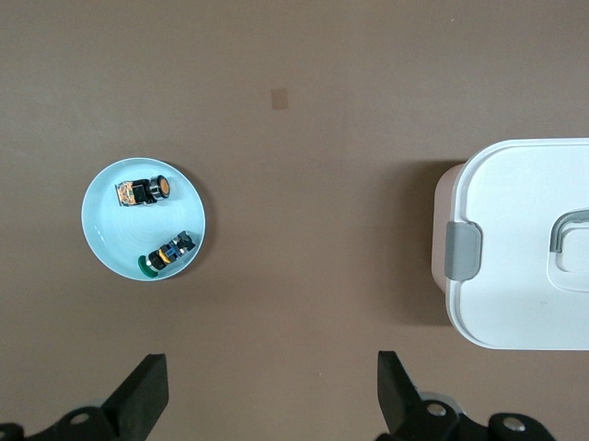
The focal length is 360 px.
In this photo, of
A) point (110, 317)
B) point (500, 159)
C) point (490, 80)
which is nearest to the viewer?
point (500, 159)

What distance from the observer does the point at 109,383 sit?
586 mm

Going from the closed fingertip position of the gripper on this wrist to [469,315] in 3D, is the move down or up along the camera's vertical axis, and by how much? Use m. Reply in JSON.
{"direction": "down", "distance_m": 0.040}

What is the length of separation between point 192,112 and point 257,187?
144mm

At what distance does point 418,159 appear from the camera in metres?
0.522

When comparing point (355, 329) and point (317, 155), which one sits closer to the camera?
point (317, 155)

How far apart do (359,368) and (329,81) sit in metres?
0.446

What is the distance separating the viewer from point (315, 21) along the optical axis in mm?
498

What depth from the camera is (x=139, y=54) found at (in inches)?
20.06

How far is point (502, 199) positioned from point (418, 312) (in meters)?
0.245

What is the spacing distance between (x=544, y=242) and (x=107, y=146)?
58.8 centimetres

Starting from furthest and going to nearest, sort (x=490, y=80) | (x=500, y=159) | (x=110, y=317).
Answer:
(x=110, y=317) → (x=490, y=80) → (x=500, y=159)

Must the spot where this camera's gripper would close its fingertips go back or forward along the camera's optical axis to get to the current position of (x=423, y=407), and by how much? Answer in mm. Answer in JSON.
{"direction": "back", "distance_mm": 58}

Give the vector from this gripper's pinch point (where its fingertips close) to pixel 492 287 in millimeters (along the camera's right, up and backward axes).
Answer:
(226, -7, -227)

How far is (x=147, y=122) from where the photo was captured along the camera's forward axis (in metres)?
0.524

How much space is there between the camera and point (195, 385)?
583mm

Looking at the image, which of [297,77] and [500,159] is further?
[297,77]

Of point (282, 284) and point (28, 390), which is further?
point (28, 390)

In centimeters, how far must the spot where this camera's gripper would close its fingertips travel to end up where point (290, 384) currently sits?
45.9

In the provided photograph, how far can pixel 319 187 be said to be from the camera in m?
0.531

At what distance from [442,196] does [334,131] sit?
17.6cm

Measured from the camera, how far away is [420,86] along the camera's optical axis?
0.507m

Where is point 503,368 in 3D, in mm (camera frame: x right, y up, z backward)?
(331, -232, -566)

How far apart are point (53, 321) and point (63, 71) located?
0.389 meters

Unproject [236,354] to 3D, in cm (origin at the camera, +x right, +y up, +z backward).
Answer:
(-9.9, -20.9, -57.3)

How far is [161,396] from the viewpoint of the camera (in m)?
0.143

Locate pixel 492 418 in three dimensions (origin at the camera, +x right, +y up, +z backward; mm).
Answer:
(55, -54, -99)
